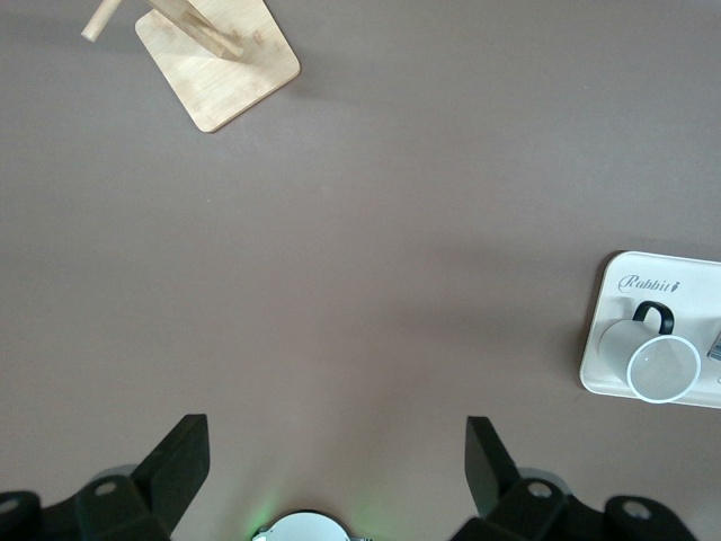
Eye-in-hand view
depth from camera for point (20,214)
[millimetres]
about 619 millimetres

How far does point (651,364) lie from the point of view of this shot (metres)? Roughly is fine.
about 0.60 metres

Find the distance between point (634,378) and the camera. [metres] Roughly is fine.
about 0.60 metres

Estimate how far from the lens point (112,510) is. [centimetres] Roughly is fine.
about 10 centimetres

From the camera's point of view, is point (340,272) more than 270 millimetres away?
yes

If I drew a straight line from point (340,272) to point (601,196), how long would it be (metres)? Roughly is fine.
about 0.38 metres

